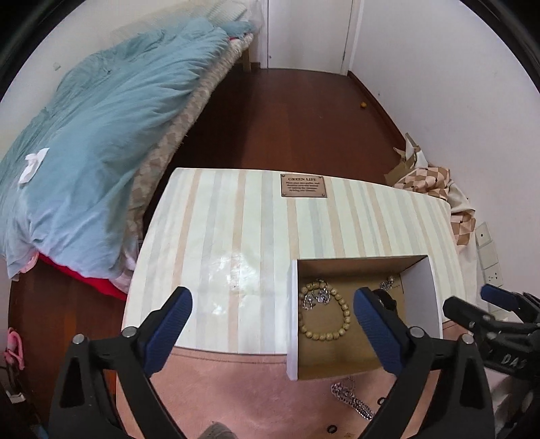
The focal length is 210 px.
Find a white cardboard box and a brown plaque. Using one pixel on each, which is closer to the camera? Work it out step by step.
White cardboard box: at (293, 314), depth ≈ 17.6 cm
Brown plaque: at (303, 186), depth ≈ 33.5 cm
Depths: 17.6 < 33.5
Closer: white cardboard box
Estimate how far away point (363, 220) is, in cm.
30.8
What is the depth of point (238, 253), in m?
0.28
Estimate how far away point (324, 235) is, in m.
0.29
